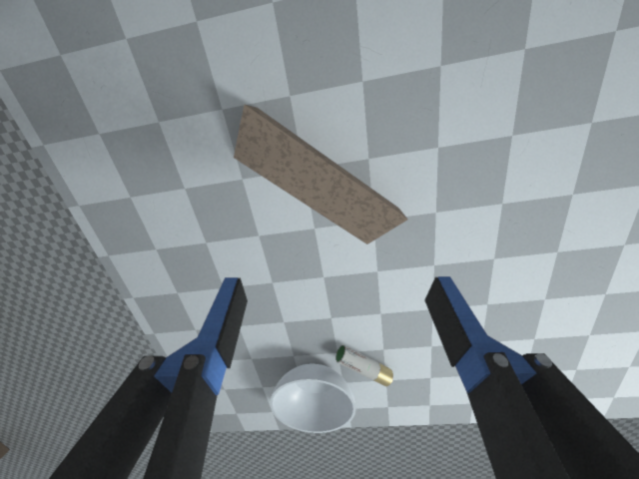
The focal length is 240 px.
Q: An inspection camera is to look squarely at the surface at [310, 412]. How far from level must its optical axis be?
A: approx. 29°
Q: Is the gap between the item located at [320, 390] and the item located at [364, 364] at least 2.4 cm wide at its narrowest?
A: no
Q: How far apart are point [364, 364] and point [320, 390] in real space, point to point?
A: approx. 8.8 cm
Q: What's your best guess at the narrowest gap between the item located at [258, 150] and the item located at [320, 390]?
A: approx. 15.6 cm
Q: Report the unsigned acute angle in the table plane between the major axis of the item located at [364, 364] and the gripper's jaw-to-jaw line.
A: approx. 32°
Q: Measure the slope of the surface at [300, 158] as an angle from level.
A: approx. 35°
